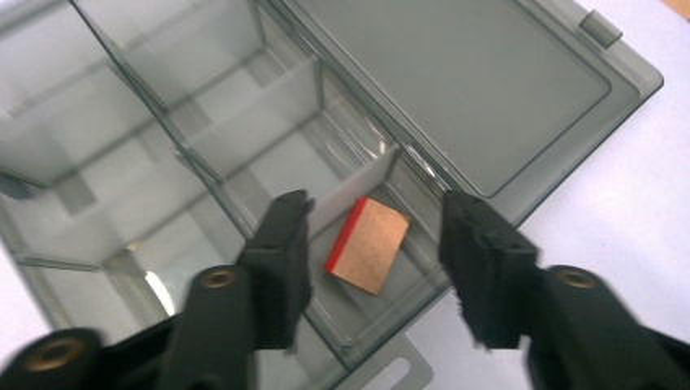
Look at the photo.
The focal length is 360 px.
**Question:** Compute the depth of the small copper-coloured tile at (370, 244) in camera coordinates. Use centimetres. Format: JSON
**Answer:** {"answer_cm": 14.5}

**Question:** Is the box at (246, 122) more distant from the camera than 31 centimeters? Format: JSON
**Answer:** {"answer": false}

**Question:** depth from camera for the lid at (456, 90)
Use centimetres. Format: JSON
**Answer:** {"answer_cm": 17.8}

